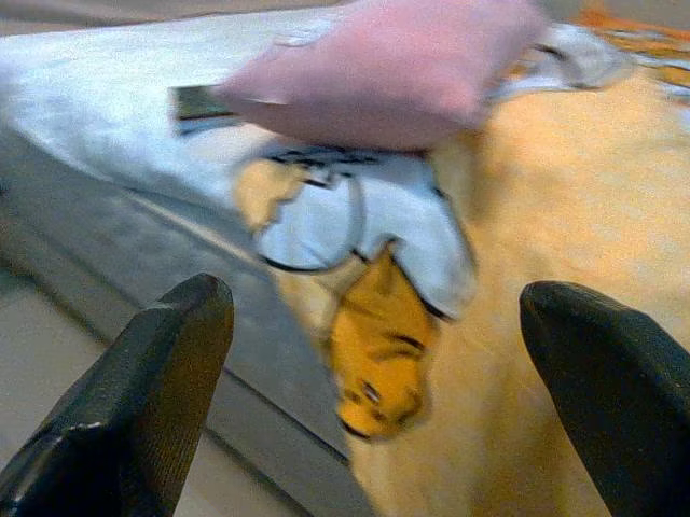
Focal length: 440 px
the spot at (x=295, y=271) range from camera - 37.1 cm
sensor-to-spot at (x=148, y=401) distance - 6.2 cm
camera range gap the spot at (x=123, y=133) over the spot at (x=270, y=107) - 15.1 cm
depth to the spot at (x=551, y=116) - 34.0 cm
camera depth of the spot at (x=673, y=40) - 95.5 cm
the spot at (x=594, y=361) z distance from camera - 7.8 cm
